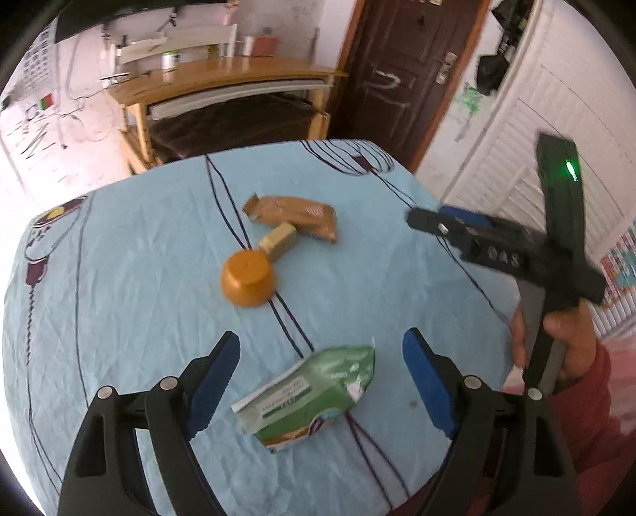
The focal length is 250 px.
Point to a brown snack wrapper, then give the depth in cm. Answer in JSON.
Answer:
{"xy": [294, 214], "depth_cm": 19.9}

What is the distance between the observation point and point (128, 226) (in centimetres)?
17.9

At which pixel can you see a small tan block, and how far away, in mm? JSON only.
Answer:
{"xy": [279, 240], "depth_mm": 184}

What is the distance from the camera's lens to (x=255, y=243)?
0.663 ft

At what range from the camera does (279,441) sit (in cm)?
10.8

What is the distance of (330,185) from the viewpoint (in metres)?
0.273

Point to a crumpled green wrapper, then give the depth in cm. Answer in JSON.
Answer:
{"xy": [310, 397], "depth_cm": 12.1}

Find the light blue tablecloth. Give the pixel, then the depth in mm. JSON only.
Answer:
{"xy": [119, 278], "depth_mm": 151}

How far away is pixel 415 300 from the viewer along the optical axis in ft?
0.668

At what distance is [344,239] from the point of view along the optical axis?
0.747ft

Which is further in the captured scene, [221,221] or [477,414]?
[221,221]

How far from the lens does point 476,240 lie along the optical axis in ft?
0.443

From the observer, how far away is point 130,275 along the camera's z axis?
0.511 ft

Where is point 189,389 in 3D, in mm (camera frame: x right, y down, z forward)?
(-44, 40, 67)

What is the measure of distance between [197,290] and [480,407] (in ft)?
0.594

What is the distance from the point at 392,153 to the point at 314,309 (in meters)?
1.862

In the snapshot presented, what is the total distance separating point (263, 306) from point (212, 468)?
0.119 m

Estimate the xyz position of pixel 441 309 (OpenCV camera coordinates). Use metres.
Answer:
(0.112, 0.036, 0.205)

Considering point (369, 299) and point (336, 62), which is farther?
point (336, 62)

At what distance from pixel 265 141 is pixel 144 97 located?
66.7 cm

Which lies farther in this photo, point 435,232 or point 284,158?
point 284,158

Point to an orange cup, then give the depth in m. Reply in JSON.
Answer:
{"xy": [249, 280], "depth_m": 0.155}
